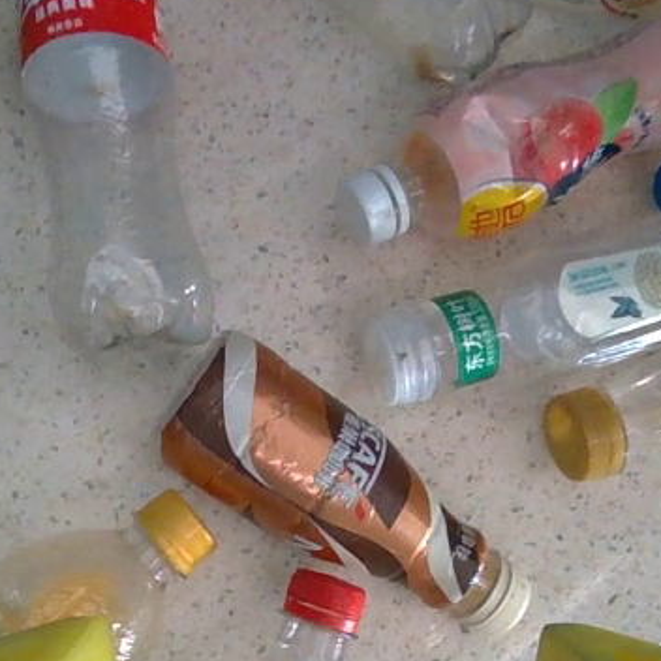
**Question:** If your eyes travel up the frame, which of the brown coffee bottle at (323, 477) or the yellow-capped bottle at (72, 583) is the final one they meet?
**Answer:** The brown coffee bottle.

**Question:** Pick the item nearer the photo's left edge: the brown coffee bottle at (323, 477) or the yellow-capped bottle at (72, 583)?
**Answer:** The yellow-capped bottle.

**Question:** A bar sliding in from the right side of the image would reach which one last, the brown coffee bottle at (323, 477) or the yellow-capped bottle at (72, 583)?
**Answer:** The yellow-capped bottle.

